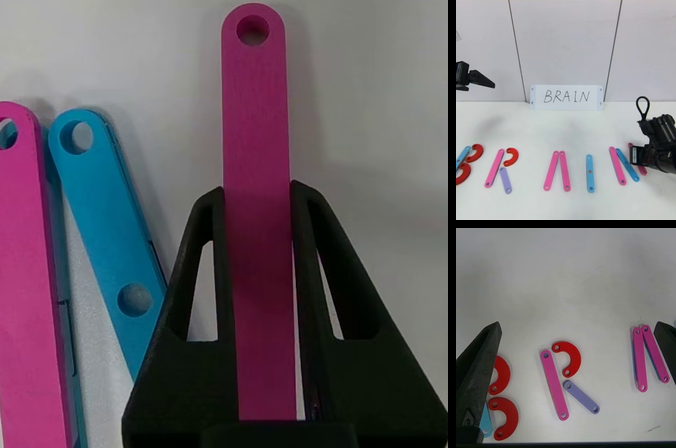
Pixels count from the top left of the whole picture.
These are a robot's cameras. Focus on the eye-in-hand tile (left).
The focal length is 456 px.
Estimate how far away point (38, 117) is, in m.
0.141
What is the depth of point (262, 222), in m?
0.120
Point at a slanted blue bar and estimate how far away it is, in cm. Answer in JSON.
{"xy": [99, 202], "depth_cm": 13.3}
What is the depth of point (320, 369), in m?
0.080
